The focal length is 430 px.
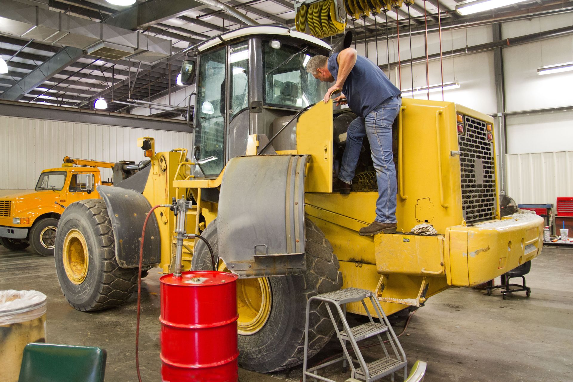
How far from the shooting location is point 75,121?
15.4 meters

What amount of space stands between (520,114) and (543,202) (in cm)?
266

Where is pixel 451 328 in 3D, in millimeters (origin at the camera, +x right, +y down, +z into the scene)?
(1698, 1412, 4469)

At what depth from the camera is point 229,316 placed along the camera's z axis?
2734 mm

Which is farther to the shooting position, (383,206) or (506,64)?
(506,64)

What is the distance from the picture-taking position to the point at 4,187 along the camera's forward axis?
1394cm

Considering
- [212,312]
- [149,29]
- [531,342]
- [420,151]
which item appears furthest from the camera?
[149,29]

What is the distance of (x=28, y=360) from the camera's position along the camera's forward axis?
6.53ft

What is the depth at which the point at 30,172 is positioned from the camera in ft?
47.8

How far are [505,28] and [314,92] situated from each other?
11136mm

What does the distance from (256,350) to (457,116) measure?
225 centimetres

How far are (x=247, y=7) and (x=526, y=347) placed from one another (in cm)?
988

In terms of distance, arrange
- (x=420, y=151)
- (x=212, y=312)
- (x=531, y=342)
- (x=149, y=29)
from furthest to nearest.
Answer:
(x=149, y=29) → (x=531, y=342) → (x=420, y=151) → (x=212, y=312)

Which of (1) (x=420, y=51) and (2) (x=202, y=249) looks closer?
(2) (x=202, y=249)

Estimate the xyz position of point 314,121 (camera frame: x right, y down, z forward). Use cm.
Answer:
(21, -52, 327)

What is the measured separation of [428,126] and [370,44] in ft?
37.1

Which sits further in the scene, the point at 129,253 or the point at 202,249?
the point at 129,253

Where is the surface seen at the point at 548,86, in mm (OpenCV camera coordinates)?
(7417, -2966, 12305)

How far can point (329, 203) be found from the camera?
3.56 meters

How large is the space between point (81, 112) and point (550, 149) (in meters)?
15.4

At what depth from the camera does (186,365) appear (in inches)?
104

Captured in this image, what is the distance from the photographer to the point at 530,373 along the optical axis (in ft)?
10.9

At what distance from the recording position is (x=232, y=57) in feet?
13.5
